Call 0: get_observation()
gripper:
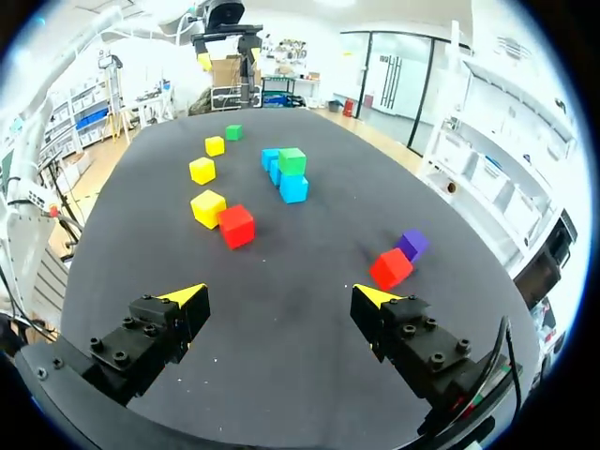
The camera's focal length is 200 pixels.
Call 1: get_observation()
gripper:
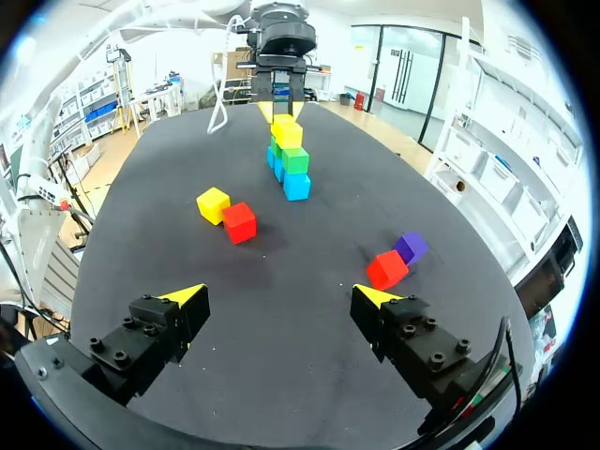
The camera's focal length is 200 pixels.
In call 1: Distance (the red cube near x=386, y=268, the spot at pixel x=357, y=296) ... 9.5 centimeters
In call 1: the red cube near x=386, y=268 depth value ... 17.2 centimeters
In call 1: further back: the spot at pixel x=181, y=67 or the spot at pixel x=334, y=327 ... The spot at pixel x=181, y=67
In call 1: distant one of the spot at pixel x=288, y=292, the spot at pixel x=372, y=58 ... The spot at pixel x=372, y=58
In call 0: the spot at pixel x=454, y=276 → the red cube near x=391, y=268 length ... 12.6 centimeters
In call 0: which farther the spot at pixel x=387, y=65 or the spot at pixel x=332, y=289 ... The spot at pixel x=387, y=65
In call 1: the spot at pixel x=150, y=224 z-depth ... 22.5 centimeters
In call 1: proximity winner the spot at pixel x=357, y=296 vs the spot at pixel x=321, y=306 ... The spot at pixel x=357, y=296
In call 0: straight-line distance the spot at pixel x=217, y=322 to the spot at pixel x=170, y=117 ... 360.9 centimeters
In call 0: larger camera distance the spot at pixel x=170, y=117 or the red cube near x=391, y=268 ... The spot at pixel x=170, y=117
